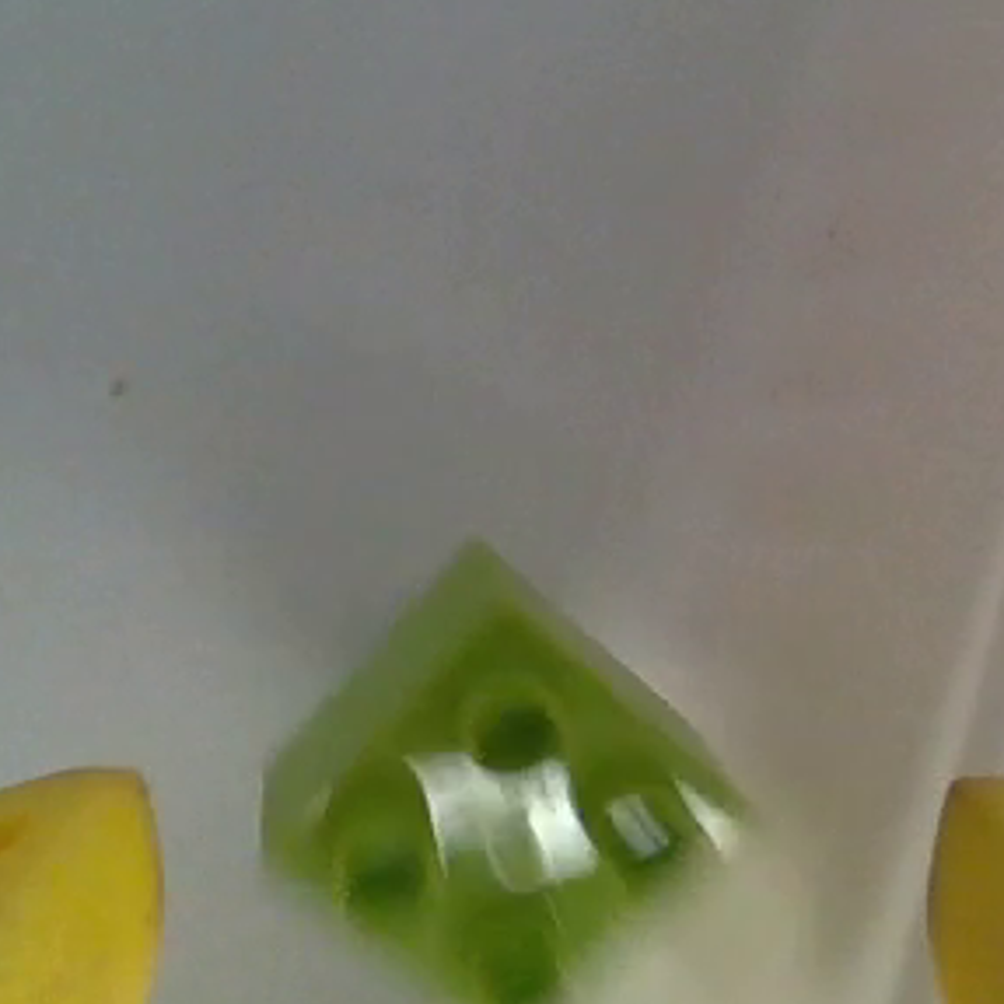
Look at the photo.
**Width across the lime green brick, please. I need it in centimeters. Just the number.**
4

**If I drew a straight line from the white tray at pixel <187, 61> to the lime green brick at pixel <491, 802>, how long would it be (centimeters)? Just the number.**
9

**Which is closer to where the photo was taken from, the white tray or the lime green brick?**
lime green brick

